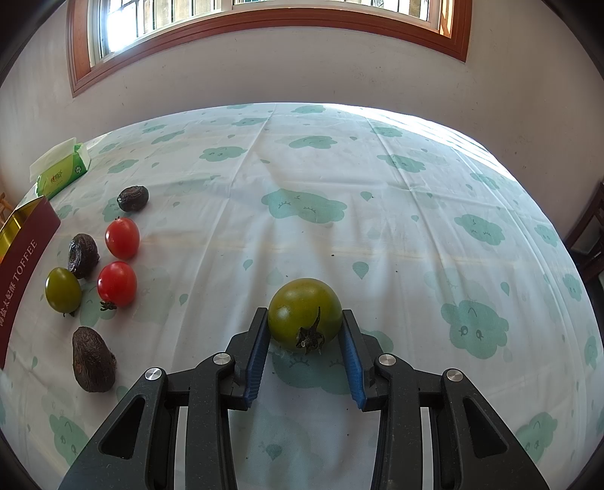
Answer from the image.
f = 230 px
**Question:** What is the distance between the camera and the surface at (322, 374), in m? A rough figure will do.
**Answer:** Approximately 0.11m

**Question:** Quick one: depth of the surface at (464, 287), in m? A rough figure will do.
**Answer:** Approximately 0.14m

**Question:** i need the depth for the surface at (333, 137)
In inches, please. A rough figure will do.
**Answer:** Approximately 12in

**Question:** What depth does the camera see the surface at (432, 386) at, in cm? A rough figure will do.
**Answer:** Approximately 6cm

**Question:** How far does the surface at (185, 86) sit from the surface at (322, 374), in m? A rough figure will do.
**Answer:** Approximately 0.87m

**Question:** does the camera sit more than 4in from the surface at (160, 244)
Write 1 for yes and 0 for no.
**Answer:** 1

